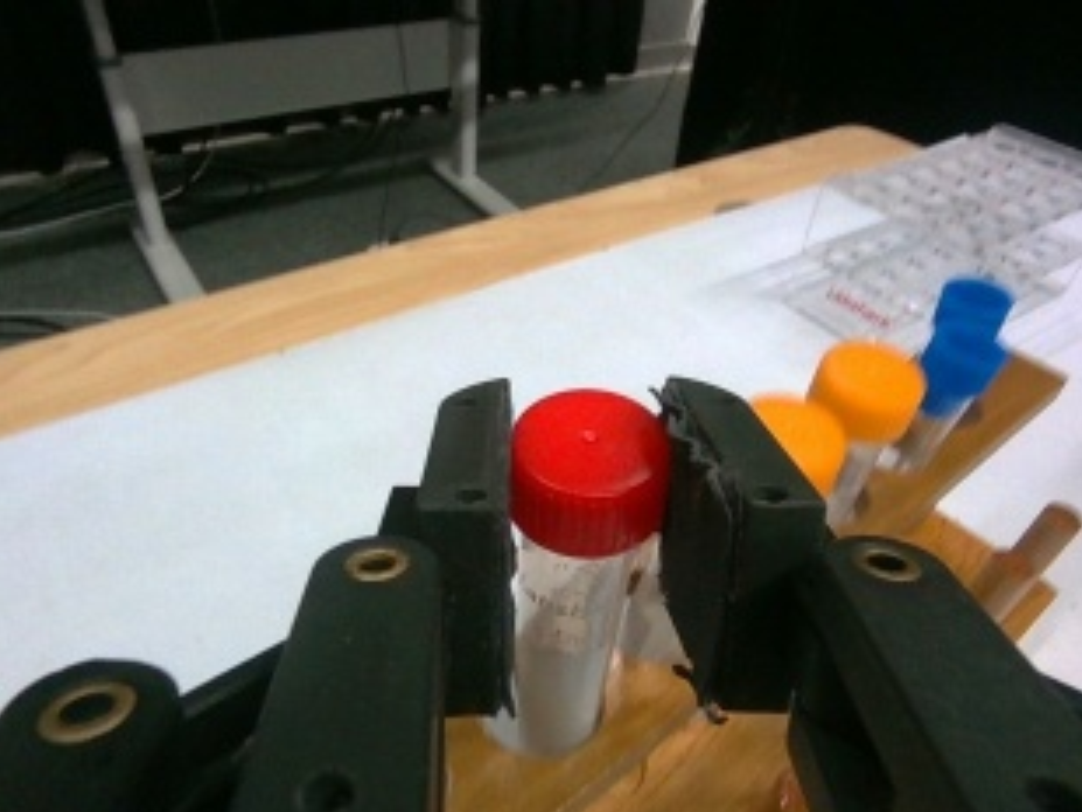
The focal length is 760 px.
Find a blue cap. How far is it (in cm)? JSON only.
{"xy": [964, 358], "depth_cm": 16.9}
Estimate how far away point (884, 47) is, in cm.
120.5
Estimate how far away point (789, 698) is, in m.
0.080
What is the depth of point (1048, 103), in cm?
95.1
